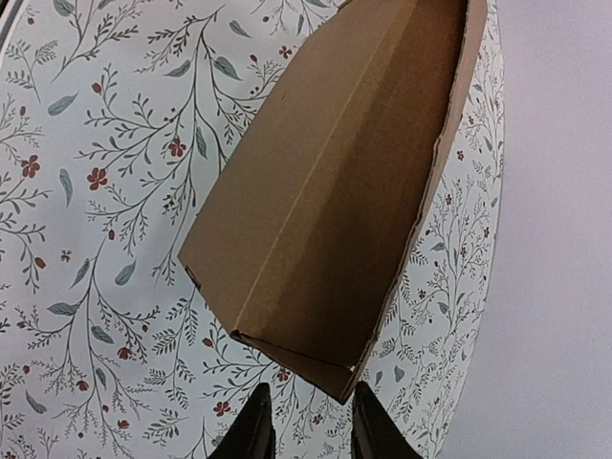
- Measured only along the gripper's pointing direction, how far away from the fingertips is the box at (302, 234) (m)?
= 0.045
